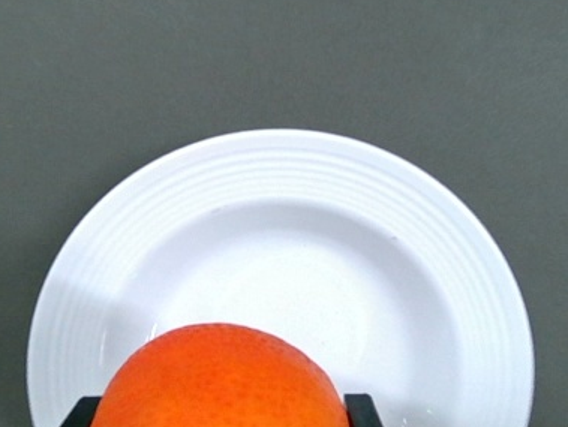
From where the picture was taken, the spot at pixel <278, 107> is about 27.4 cm away.
The depth at the spot at pixel <255, 152> is 24.4 cm.
The distance between the lens and the spot at pixel <101, 381> is 25.7 cm.
The spot at pixel <15, 250> lies at roughly 27.7 cm from the camera.
Relative to the camera, the spot at pixel <245, 0> sits at a depth of 26.8 cm.
